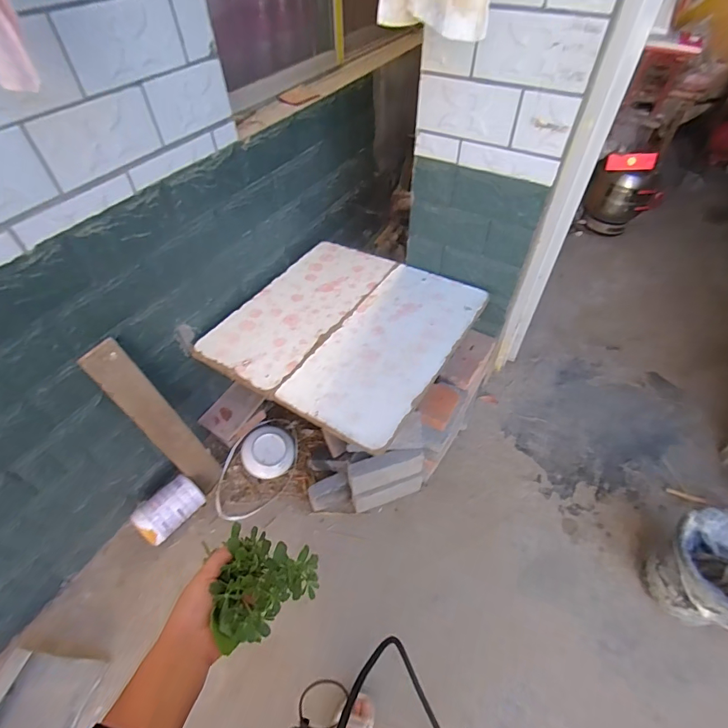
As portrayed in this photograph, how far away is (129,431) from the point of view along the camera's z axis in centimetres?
116.2

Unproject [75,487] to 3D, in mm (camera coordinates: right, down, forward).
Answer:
(-760, 326, 1078)

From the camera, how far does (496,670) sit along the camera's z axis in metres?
1.112

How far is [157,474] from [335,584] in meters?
0.666

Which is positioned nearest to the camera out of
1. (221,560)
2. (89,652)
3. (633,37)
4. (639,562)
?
(221,560)

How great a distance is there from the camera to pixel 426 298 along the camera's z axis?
1.319m

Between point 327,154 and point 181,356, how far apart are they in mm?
890

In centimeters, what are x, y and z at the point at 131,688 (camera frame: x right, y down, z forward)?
(-20.4, 28.4, 35.9)

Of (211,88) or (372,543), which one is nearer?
(211,88)

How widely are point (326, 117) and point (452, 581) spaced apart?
1.565m

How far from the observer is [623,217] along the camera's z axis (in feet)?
7.466

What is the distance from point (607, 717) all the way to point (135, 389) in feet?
4.860

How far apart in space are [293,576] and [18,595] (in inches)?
42.80

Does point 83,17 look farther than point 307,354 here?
No

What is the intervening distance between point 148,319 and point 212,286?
22.1cm

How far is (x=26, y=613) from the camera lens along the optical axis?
1.098m

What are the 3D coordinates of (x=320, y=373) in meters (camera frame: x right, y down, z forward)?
(-0.121, 0.025, 1.128)

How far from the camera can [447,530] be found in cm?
132.5

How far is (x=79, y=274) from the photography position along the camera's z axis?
884mm

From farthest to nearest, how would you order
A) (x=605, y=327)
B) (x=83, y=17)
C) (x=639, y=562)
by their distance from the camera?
(x=605, y=327)
(x=639, y=562)
(x=83, y=17)

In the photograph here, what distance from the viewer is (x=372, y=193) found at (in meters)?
1.903

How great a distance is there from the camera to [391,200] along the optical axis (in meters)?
2.011

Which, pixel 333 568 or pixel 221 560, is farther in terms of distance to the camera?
pixel 333 568
